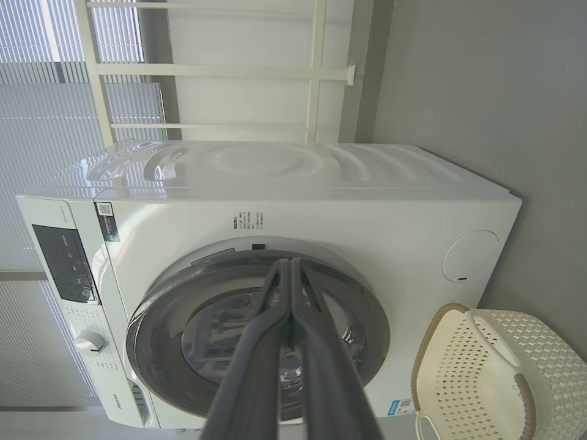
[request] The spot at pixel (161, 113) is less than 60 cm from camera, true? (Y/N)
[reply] N
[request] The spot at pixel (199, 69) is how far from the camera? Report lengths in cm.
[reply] 98.3 cm
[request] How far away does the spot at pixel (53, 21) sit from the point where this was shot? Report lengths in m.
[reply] 0.963 m
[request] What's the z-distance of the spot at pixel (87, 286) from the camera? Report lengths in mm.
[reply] 458 mm
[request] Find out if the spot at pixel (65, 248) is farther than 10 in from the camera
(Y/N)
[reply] Y
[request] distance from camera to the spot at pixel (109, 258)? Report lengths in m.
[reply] 0.440 m
